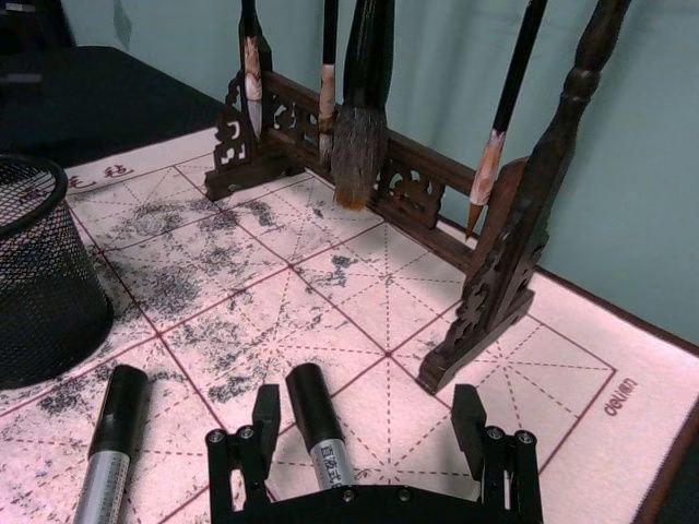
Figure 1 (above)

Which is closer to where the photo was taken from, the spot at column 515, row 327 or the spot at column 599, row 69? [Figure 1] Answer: The spot at column 599, row 69
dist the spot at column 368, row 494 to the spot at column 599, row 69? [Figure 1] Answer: 18 cm
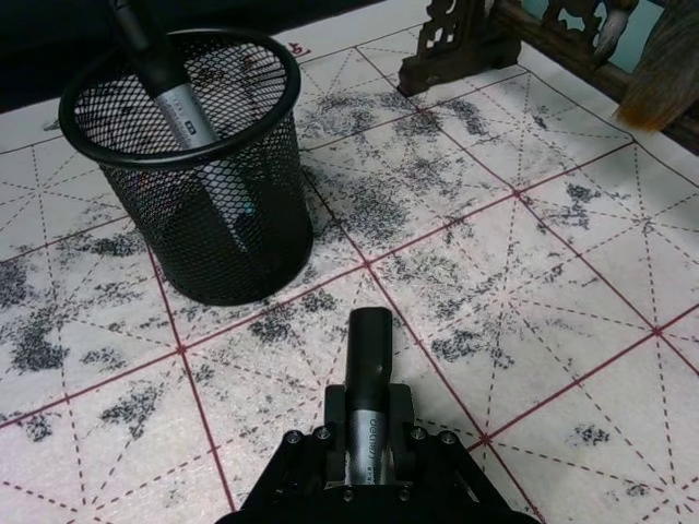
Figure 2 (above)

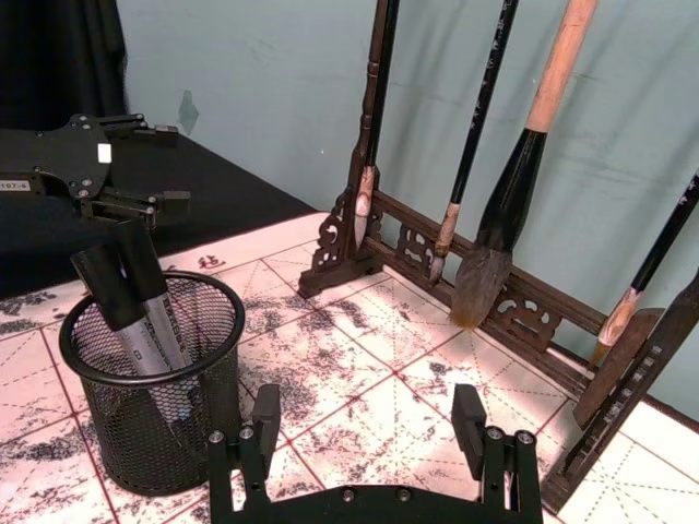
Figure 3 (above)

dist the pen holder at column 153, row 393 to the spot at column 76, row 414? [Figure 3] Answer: 12 cm
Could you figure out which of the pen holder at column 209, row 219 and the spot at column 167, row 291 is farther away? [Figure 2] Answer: The spot at column 167, row 291
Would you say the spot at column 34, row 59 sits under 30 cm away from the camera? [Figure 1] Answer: No
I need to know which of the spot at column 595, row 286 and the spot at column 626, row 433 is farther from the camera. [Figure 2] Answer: The spot at column 595, row 286
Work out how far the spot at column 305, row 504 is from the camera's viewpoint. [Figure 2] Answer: 11 cm
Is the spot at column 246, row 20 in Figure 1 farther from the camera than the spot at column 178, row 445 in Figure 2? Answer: Yes
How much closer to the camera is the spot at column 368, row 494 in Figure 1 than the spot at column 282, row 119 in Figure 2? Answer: 4 cm
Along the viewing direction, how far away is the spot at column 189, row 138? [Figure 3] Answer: 72 cm
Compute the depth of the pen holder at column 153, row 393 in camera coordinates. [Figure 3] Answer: 20 cm
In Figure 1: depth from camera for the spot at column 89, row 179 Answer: 40 cm
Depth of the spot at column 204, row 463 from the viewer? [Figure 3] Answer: 25 cm
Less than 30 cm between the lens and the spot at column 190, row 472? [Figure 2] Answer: Yes
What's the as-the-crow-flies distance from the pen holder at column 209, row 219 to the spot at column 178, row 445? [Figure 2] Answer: 10 cm
